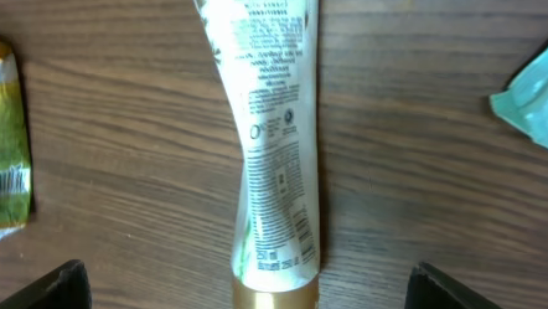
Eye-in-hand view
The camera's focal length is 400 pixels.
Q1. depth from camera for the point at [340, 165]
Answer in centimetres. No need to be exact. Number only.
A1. 22

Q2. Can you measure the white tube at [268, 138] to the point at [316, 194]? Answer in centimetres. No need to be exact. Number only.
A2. 5

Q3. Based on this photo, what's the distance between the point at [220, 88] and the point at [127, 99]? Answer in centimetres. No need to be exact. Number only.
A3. 6

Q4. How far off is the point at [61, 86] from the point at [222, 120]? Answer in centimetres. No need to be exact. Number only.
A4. 12

